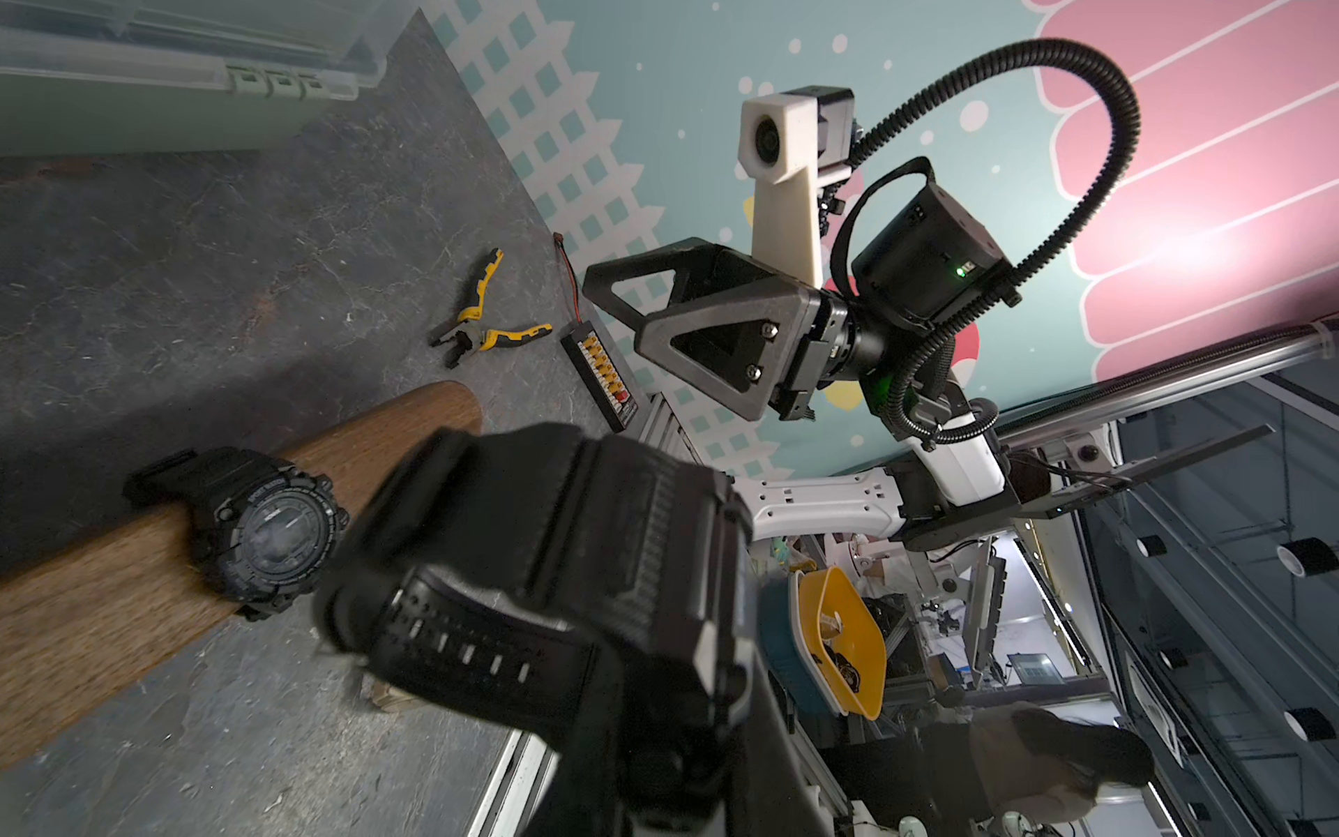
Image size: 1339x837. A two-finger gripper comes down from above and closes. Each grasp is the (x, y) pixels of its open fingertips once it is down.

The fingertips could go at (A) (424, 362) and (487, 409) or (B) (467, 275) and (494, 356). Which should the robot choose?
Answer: B

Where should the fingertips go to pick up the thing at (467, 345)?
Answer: [[464, 275], [503, 356]]

